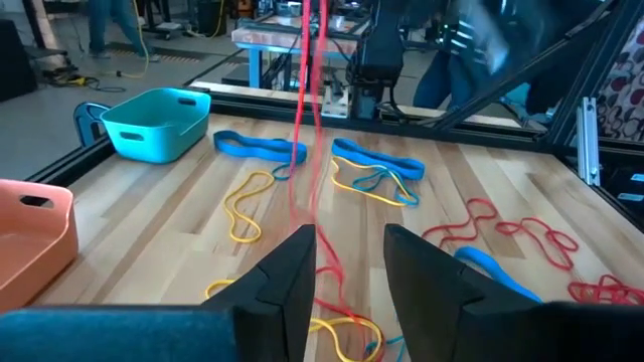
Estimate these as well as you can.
Prompt: The orange basket @ [38, 239] sits on which side of the fingers, left or right? Answer in a sentence.
Response: For alignment with the orange basket @ [38, 239], the direction of travel is left.

Prompt: How far ahead of the fingertips is the orange basket @ [38, 239], measured along the gripper's pointing direction? [cm] Answer in a sentence.
Response: To be level with the orange basket @ [38, 239], the gripper must still advance 17.1 cm.

